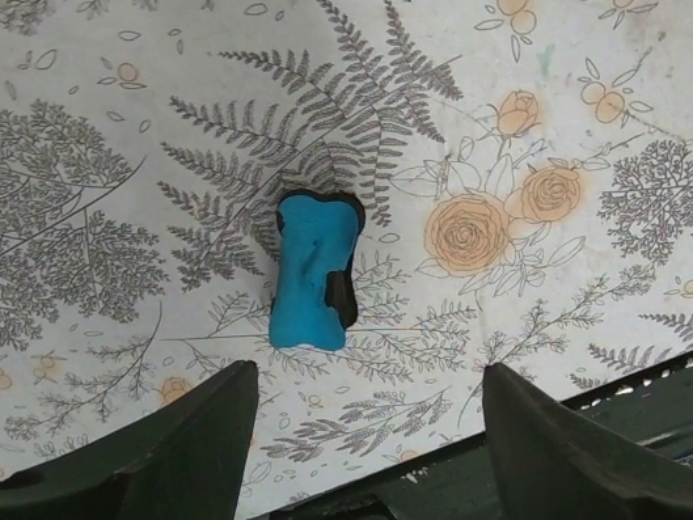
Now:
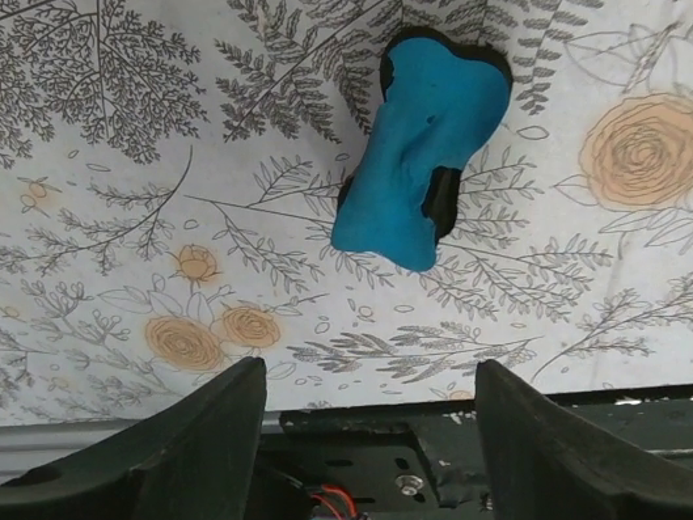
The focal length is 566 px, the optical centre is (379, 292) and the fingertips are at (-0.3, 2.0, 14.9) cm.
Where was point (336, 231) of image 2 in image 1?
[271, 334]
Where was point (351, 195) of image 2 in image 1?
[276, 305]
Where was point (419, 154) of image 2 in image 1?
[314, 266]
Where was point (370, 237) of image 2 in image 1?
[297, 333]
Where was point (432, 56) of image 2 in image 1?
[305, 204]
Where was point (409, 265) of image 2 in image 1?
[332, 348]
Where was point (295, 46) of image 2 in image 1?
[220, 218]
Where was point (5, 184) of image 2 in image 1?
[22, 363]
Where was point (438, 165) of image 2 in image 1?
[329, 271]
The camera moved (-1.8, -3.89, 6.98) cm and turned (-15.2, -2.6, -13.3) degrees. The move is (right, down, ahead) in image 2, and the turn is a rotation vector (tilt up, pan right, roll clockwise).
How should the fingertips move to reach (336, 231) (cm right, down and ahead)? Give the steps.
Same point in image 1: (271, 334)
Lens distortion: small
With the camera's turn undone = (271, 334) rotated by (15.2, 2.6, 13.3) degrees = (306, 160)
Disparity in y = 160 − 231 = -71 px
Pixels from centre = 160 − 292 = -132 px
Depth = (focal length × move down − pixels from centre × move ahead) / disparity = (566 × (-3.89) − (-132) × 6.98) / (-71) = (-2201.74 − (-921.36)) / (-71) = -1280.38 / (-71) = 18.0 cm
Right of the camera = (x − centre x) × depth / focal length = (336 − 379) × 18.0 / 566 = -1.4 cm
Down from the camera = (y − centre y) × depth / focal length = (231 − 292) × 18.0 / 566 = -1.9 cm
Offset = (right, down, depth) − fingertips = (-1.4, -1.9, 18.0) − (-0.3, 2.0, 14.9) = (-1.1, -3.9, 3.1) cm
Between the fingers? no
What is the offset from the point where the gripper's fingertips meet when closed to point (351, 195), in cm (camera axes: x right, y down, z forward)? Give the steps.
Same point in image 1: (276, 305)
Lens distortion: small
With the camera's turn undone = (276, 305) rotated by (15.2, 2.6, 13.3) degrees = (317, 132)
Disparity in y = 132 − 195 = -63 px
Pixels from centre = 132 − 292 = -160 px
Depth = (focal length × move down − pixels from centre × move ahead) / disparity = (566 × (-3.89) − (-160) × 6.98) / (-63) = (-2201.74 − (-1116.8)) / (-63) = -1084.94 / (-63) = 17.2 cm
Right of the camera = (x − centre x) × depth / focal length = (351 − 379) × 17.2 / 566 = -0.9 cm
Down from the camera = (y − centre y) × depth / focal length = (195 − 292) × 17.2 / 566 = -2.9 cm
Offset = (right, down, depth) − fingertips = (-0.9, -2.9, 17.2) − (-0.3, 2.0, 14.9) = (-0.6, -4.9, 2.3) cm
Between the fingers? no
